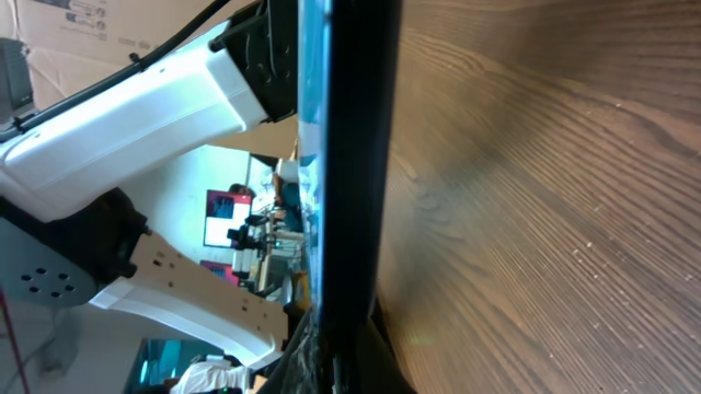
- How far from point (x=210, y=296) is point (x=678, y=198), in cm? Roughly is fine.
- roughly 37 centimeters
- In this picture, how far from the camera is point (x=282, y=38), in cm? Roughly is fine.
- roughly 19 centimeters
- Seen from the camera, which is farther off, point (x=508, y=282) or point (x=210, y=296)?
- point (x=210, y=296)
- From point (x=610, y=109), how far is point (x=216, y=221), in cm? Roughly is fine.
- roughly 338 centimeters
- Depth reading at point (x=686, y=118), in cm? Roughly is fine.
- roughly 18 centimeters
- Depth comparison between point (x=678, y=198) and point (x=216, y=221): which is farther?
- point (x=216, y=221)
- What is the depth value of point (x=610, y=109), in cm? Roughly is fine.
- roughly 22 centimeters
